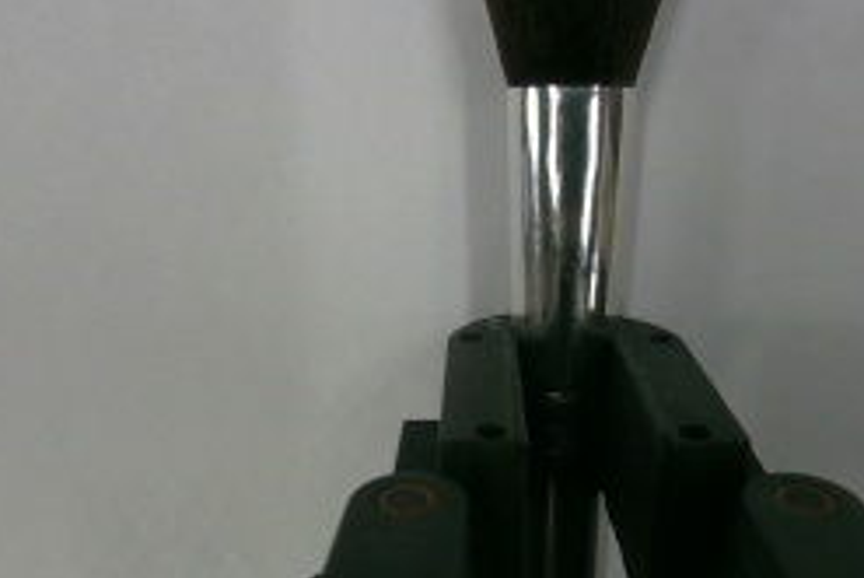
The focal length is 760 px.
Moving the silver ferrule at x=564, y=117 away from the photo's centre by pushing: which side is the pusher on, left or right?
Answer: Left.
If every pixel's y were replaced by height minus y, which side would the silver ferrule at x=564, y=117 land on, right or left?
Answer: Right.
